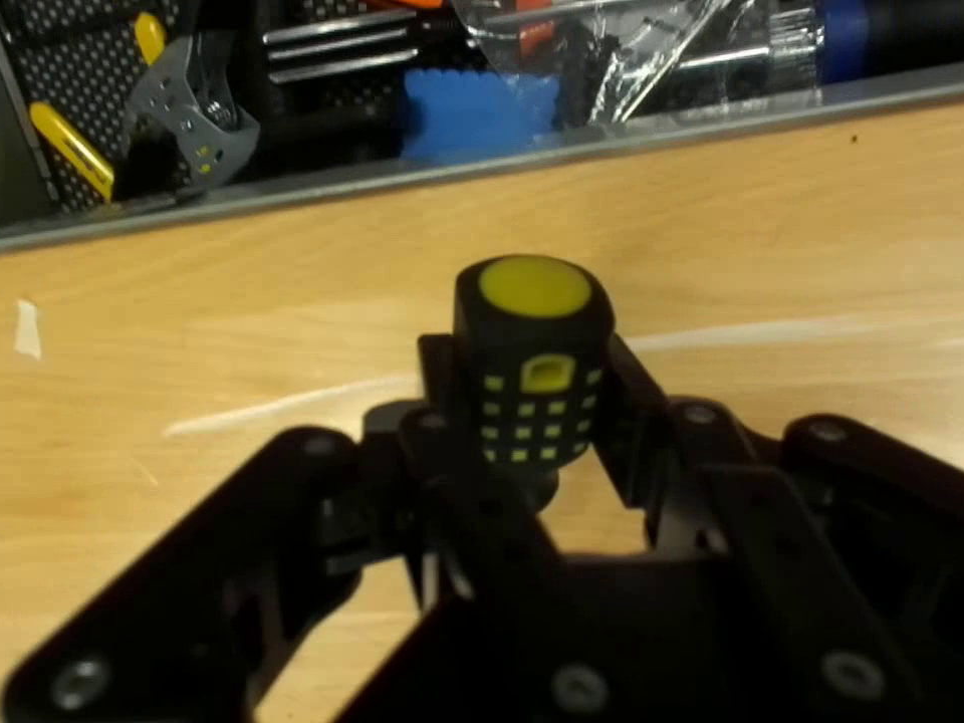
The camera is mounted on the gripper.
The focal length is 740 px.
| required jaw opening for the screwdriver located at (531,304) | 1.1 inches |
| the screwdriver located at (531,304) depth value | 5.6 inches |
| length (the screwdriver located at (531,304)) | 1.8 inches |
